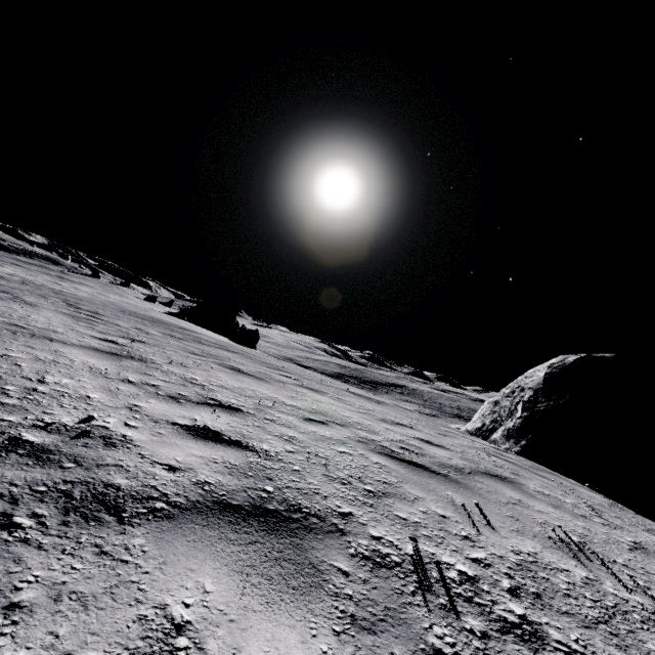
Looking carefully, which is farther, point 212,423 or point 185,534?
point 212,423

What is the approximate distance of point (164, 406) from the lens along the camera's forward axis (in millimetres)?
3150

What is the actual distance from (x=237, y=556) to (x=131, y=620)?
51 centimetres

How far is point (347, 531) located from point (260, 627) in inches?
35.9

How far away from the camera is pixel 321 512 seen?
2.10 meters

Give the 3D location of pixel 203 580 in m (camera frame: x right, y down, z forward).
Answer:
(-0.48, 0.98, 1.27)

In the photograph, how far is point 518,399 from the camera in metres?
11.6

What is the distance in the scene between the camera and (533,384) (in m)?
11.6

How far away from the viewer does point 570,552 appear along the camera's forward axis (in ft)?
9.25

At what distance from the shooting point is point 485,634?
1.50 m

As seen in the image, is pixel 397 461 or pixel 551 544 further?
pixel 397 461

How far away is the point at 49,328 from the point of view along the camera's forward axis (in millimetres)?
5270

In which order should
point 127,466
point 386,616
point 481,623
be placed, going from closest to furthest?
point 386,616
point 481,623
point 127,466

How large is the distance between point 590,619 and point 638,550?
252 cm

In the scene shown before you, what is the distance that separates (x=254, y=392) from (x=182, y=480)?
3.32 meters

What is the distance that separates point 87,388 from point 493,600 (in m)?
3.45

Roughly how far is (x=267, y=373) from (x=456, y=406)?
209ft

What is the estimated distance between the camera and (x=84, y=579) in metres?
1.11

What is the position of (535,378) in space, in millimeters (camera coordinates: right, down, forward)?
(7552, 1837, 11875)

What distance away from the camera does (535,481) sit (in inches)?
220

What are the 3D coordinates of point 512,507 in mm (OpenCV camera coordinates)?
(1994, 1939, 3535)

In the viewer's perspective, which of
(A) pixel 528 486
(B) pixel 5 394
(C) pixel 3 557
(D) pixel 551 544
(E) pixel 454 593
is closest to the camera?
(C) pixel 3 557

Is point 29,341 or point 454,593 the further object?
point 29,341
